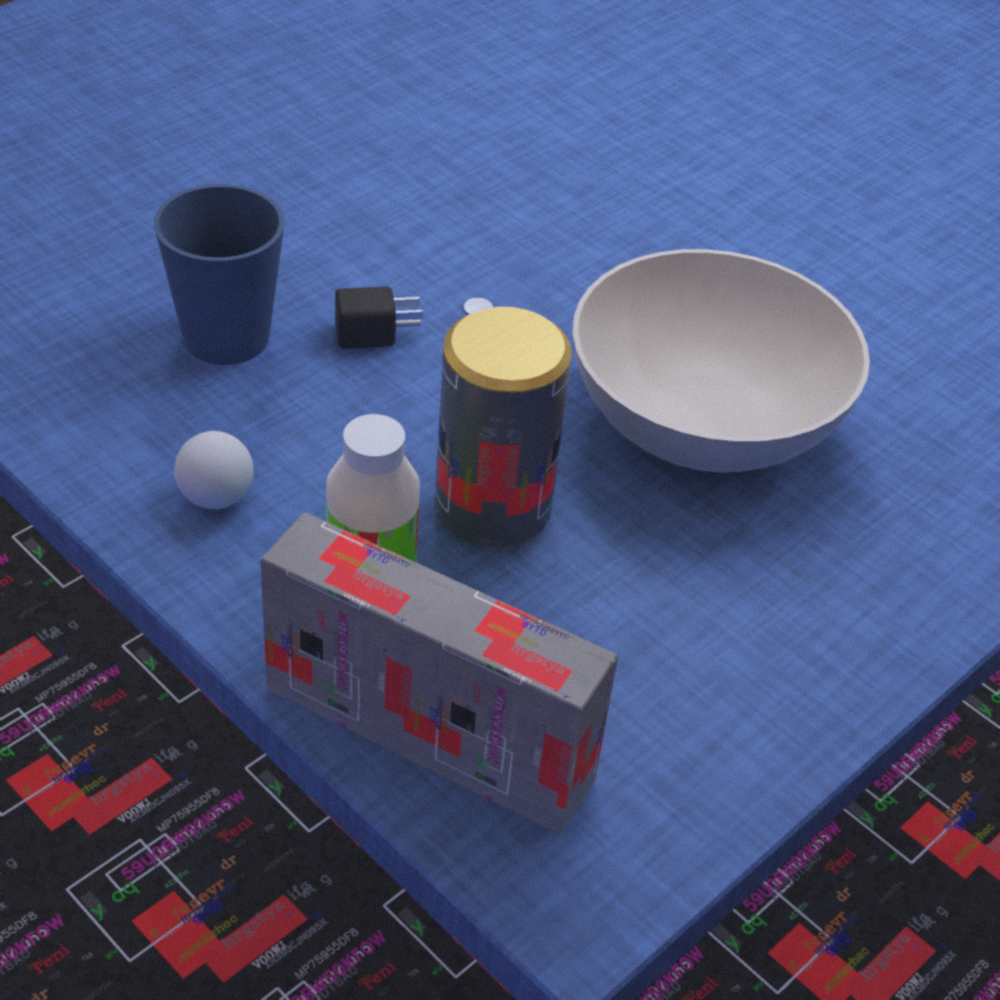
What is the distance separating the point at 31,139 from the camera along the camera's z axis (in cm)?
117.3

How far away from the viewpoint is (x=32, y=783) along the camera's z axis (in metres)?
1.767

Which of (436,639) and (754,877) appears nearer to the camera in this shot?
(436,639)

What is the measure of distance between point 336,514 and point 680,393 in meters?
0.274

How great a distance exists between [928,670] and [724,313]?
0.895ft

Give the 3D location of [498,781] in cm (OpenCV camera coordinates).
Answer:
(-0.1, 13.3, 79.5)

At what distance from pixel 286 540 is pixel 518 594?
16.3 centimetres

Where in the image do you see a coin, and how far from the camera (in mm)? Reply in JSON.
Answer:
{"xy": [476, 305], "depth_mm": 1073}

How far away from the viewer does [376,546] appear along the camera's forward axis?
78.9 cm

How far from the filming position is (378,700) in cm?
80.3

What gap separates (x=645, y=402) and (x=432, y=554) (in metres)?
0.179

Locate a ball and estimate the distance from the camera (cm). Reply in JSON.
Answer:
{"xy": [213, 470], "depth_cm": 90.4}

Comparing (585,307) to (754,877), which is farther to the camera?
(585,307)

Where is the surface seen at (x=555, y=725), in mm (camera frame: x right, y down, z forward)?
(25, 100, 746)

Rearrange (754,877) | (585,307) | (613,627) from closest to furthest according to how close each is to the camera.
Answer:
(754,877), (613,627), (585,307)

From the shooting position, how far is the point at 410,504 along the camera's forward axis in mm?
840

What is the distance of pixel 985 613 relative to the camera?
91.8 centimetres

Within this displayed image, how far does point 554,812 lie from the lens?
788 mm

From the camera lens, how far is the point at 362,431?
82.6 cm
